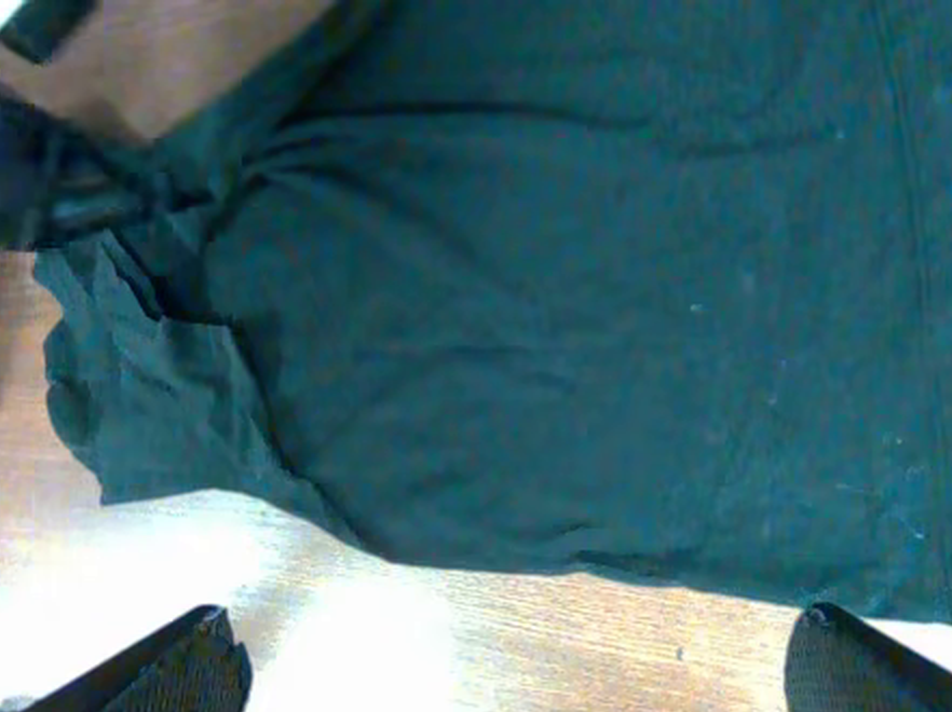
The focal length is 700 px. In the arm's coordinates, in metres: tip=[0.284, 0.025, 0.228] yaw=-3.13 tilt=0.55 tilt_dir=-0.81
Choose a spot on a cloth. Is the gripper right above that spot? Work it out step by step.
Cloth: pixel (577, 313)
Spot straight below the gripper: (718, 447)
Gap right in the image ≈ -0.065 m
Gap up in the image ≈ 0.061 m
Image right, in the arm's axes = (cos(yaw), sin(yaw)) = (cos(-3.13), sin(-3.13)) = (-1.000, -0.012)
Image up, in the arm's axes = (-sin(yaw), cos(yaw)) = (0.012, -1.000)
Move = gap right × image right + gap up × image up = -0.065 × (-1.000, -0.012) + 0.061 × (0.012, -1.000) = (0.066, -0.060) m
Goal = tip + move = (0.284, 0.025) + (0.066, -0.060) = (0.350, -0.035) m
Distance to move = √(0.066² + (-0.060)²) = 0.089 m
Lined up (within 0.02 m)? 0.089 ≥ 0.02, so no
